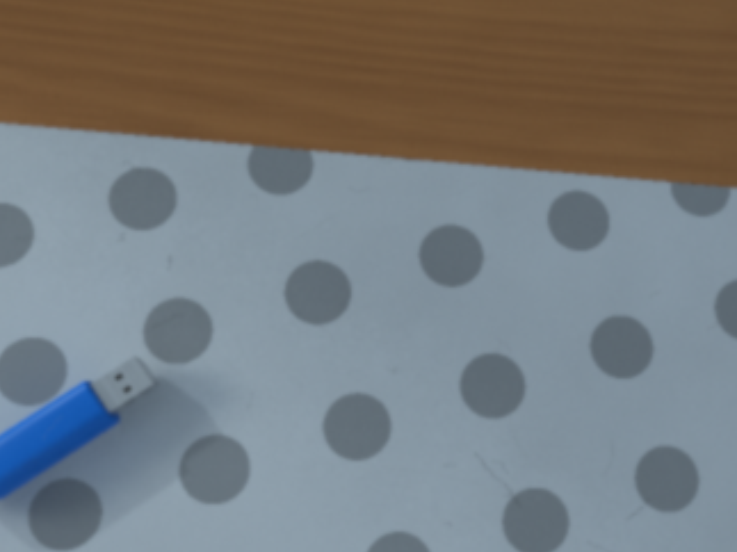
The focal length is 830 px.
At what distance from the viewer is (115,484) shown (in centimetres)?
20.1

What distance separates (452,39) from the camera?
0.755 feet

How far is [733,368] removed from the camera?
20.5 cm

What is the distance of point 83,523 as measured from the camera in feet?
0.653

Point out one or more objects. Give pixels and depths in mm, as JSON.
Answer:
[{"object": "plug", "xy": [49, 434], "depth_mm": 194}]

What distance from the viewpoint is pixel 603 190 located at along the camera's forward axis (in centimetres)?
21.9
